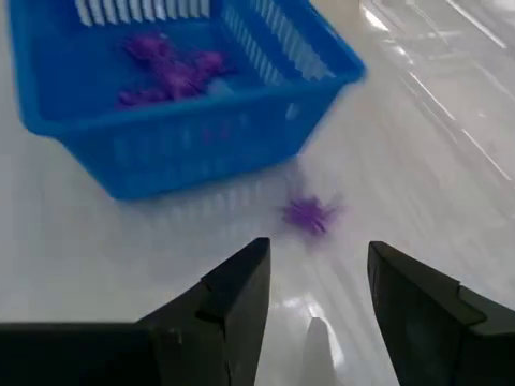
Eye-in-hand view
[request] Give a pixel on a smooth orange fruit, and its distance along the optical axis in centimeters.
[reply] Not in the image.
